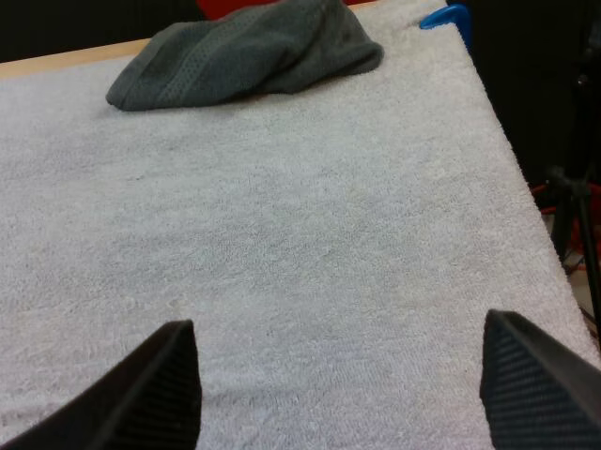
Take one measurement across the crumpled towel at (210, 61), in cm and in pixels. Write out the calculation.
True size ≈ 26.4 cm
Endpoints: (113, 81), (365, 31)
Size in pixels = sqrt((365 - 113)^2 + (81 - 31)^2) = 257 px
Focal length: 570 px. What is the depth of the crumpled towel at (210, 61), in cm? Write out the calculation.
Depth = focal length * true size / size in pixels = 570 * 26.4 / 257 = 58.6 cm
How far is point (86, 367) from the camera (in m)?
0.388
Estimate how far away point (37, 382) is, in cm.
38.6
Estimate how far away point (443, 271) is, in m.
0.398
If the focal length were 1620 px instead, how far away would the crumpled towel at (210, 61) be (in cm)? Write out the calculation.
Depth = focal length * true size / size in pixels = 1620 * 26.4 / 257 = 166.4 cm
